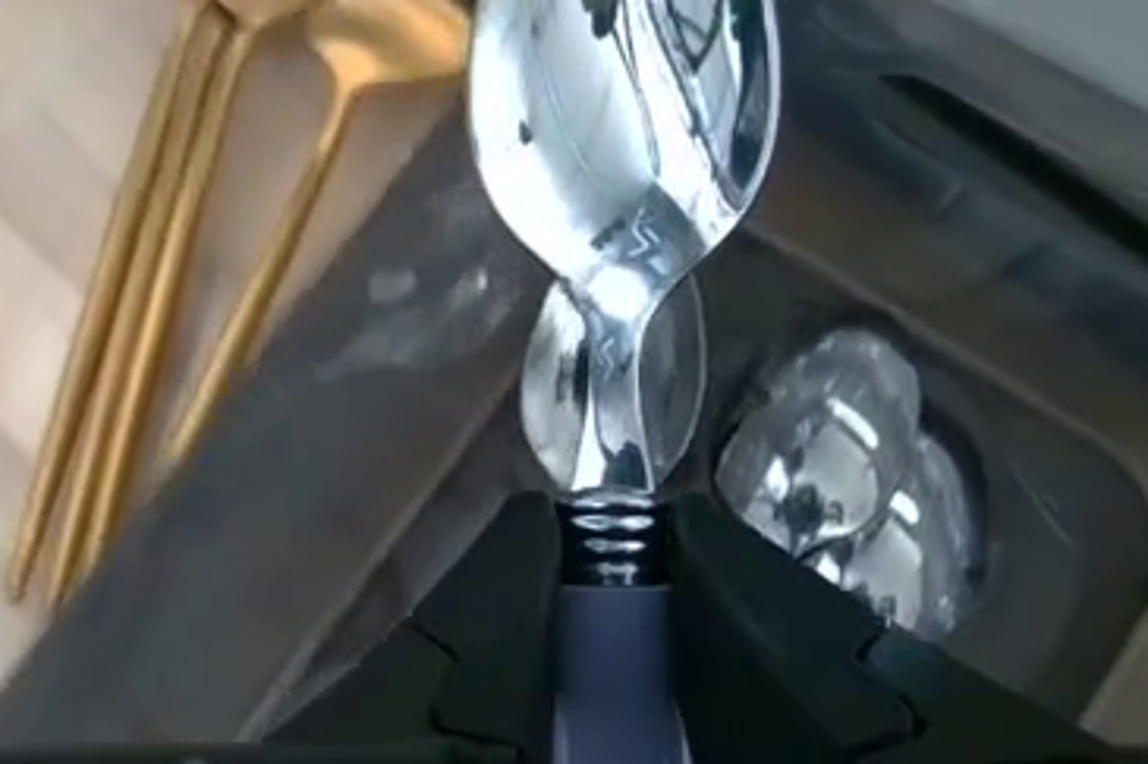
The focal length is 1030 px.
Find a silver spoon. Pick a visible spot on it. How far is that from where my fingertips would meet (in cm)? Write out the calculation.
Where the fingertips would meet: pixel (630, 533), depth ≈ 10.9 cm
Silver spoon: pixel (630, 42), depth ≈ 10.1 cm
Forward = object depth − fingertip depth = 10.1 − 10.9 = -0.8 cm
Right of the fingertips ≈ -0.1 cm
Down from the fingertips ≈ -5.0 cm
Distance = √(forward² + right² + down²) = √((-0.8)² + (-0.1)² + (-5.0)²) = 5.1 cm
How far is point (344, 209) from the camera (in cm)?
22.9
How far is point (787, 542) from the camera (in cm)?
18.6
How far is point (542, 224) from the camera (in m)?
0.104
